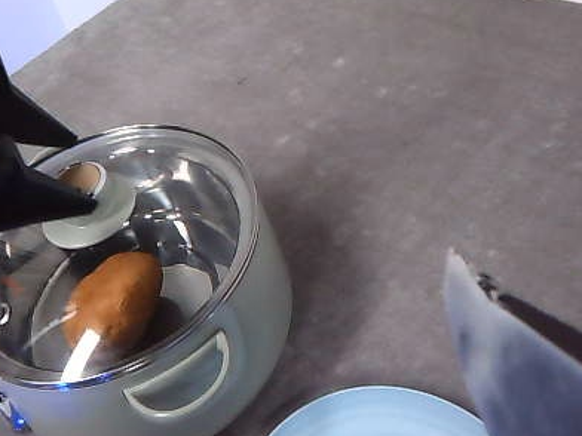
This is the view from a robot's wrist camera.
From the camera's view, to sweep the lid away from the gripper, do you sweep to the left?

yes

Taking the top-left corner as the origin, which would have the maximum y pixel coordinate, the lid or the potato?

the potato

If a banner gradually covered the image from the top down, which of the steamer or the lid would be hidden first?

the lid

